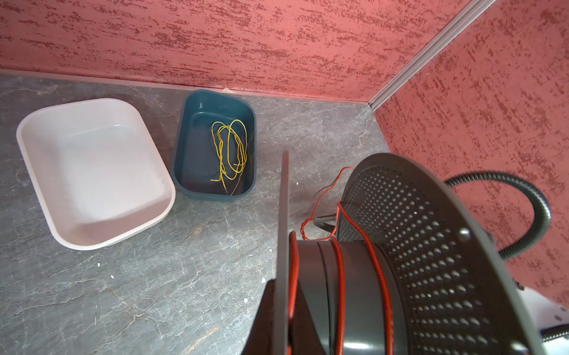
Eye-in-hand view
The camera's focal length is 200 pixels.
Compared with the dark teal plastic tub at (184, 138), the spot at (299, 150) is farther from the lens by 0.15 m.
Checking the spot at (213, 20) against the spot at (191, 329), the one with less depth is the spot at (191, 329).
From the lens, the spot at (130, 37) is about 0.41 m away.
The spot at (224, 189) lies at roughly 0.46 m from the camera.
